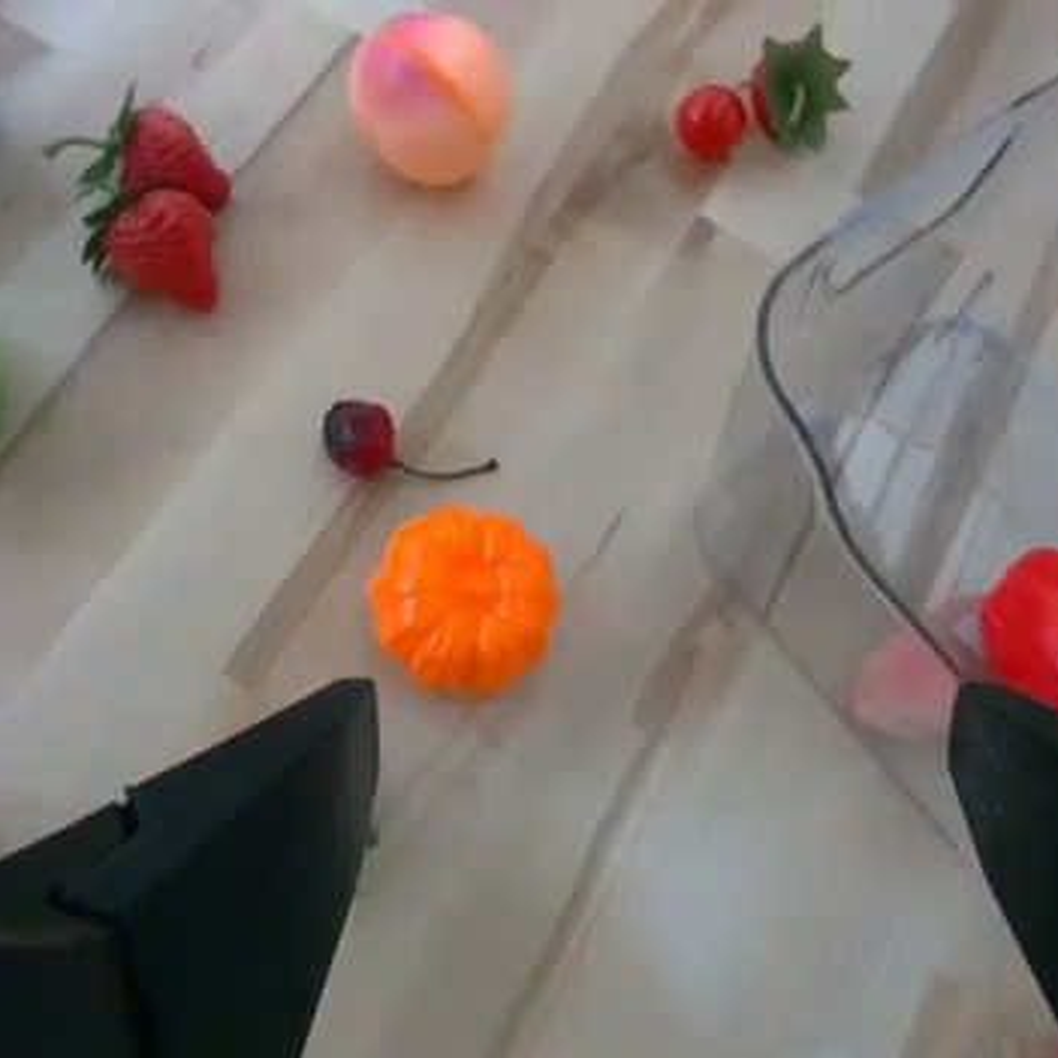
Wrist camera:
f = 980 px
Input: Keeping the orange toy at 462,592 visible while masking the small strawberry at 155,227, from which side of the image should a card slide in: left or right?
Output: left
Input: Suppose the orange toy is centered in the frame; which way should the camera turn to center the small strawberry at 155,227 instead, left or right?
Output: left
